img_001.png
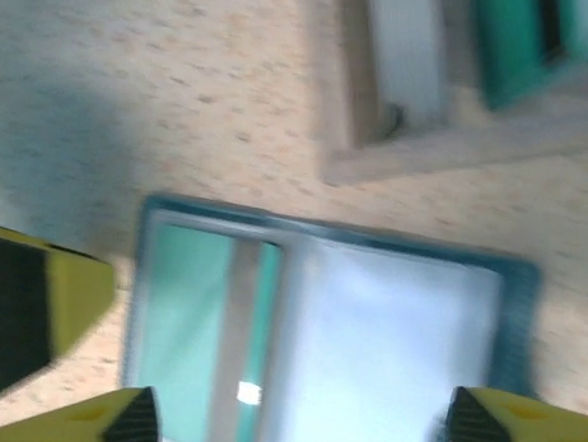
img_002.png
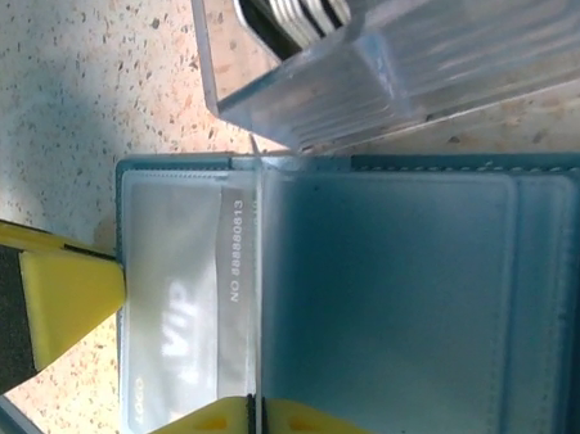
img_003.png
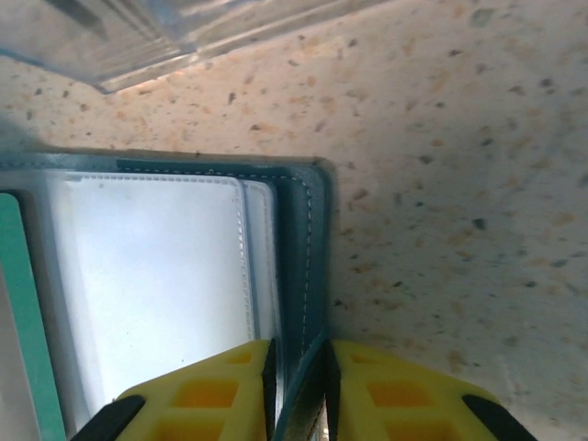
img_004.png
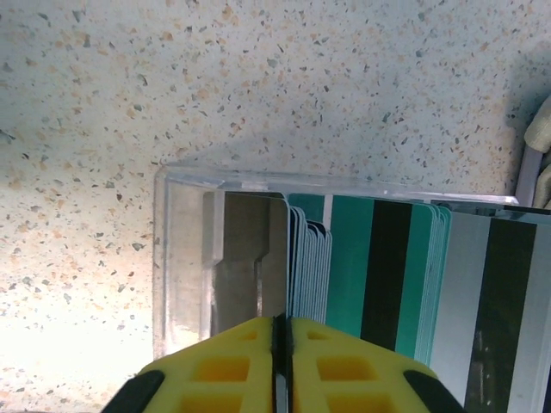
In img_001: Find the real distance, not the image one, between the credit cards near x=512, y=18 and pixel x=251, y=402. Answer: About 15.3 centimeters
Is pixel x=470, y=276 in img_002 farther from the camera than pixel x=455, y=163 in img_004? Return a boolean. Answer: False
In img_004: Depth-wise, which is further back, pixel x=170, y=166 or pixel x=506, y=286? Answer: Pixel x=170, y=166
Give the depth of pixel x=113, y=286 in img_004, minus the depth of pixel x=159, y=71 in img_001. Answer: -8.0 centimeters
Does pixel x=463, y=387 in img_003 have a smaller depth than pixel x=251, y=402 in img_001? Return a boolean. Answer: True
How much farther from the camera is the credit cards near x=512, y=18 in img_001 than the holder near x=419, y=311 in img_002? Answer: 2.3 centimeters
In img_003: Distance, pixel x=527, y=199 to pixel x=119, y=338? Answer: About 11.2 centimeters
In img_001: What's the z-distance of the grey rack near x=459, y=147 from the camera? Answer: About 17.0 centimeters
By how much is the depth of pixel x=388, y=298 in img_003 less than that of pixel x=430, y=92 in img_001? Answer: 3.1 centimeters
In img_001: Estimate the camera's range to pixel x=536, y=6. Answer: About 11.6 centimeters
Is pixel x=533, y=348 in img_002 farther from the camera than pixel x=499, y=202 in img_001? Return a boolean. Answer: False
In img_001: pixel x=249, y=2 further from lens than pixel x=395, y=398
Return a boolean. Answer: True
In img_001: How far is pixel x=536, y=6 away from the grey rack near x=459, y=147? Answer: About 5.9 centimeters
